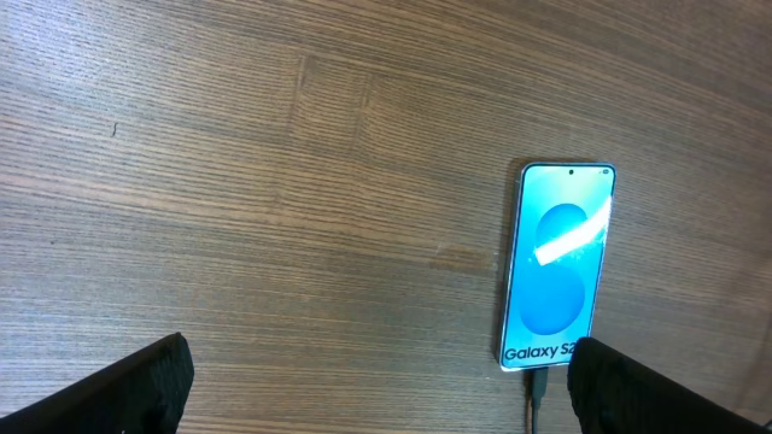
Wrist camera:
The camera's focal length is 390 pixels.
What would a ruler say the phone at <567, 188> is, lengthwise (inches)? Roughly is fine. around 6 in
